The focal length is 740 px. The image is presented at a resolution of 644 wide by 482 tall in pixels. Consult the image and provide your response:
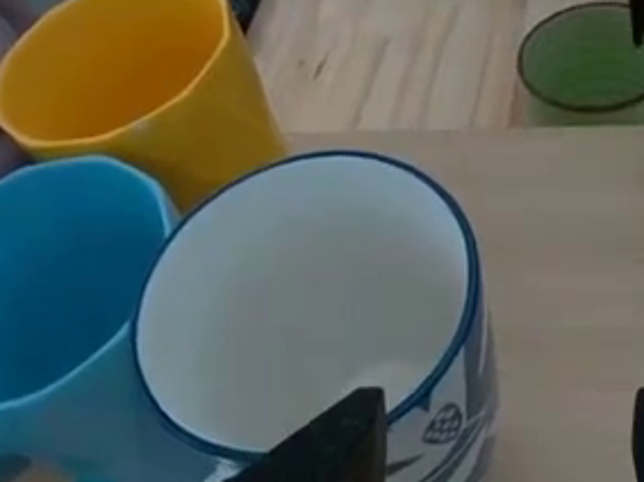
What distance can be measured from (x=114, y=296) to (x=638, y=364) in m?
0.181

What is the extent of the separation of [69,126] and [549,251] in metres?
0.184

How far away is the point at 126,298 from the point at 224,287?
80 mm

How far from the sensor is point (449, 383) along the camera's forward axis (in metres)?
0.152

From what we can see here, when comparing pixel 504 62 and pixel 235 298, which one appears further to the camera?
pixel 504 62

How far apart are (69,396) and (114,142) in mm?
85

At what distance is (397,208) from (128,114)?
0.159m

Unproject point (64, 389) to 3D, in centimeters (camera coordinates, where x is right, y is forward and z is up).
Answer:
(-6.3, 19.5, -3.8)

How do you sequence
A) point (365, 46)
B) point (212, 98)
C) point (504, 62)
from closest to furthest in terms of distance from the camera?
1. point (212, 98)
2. point (504, 62)
3. point (365, 46)

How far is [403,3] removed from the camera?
2.085 ft

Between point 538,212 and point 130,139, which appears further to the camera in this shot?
point 538,212

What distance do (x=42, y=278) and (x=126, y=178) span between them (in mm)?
49

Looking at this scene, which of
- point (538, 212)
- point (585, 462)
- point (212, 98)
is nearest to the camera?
point (585, 462)

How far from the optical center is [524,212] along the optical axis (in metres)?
0.297

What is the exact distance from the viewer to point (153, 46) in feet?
0.999

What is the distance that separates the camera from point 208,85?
25.2 cm

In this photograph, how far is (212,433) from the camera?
0.543 ft

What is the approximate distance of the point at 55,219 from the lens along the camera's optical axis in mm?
251

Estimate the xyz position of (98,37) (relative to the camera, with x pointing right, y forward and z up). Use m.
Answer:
(-0.081, 0.302, 0.075)

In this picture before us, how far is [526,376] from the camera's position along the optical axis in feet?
0.831

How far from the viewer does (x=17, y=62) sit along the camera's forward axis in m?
0.286

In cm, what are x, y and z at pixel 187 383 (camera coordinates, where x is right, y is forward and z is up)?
(-3.0, 17.7, -3.3)

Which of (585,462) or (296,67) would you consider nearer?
(585,462)
